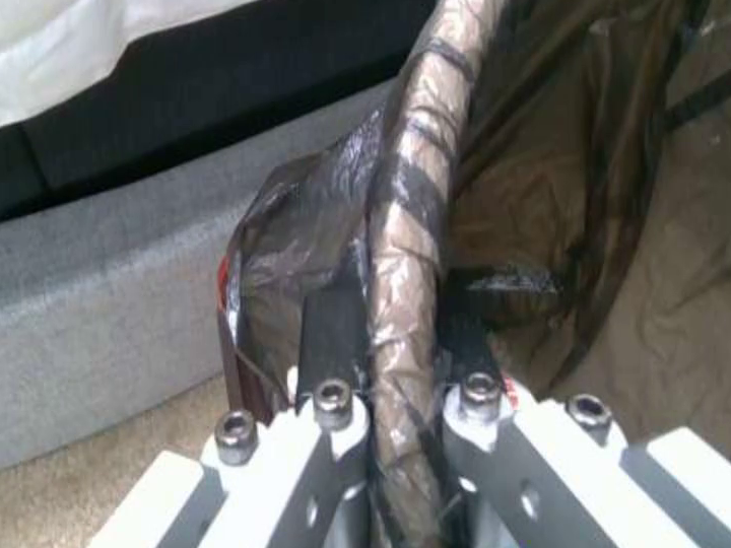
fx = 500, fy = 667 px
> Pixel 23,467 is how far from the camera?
About 41 cm.
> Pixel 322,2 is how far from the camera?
About 31 cm.
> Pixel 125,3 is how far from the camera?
About 21 cm.
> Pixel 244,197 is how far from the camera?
About 35 cm.
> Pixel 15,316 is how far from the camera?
About 29 cm.
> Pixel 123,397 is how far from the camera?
About 41 cm.
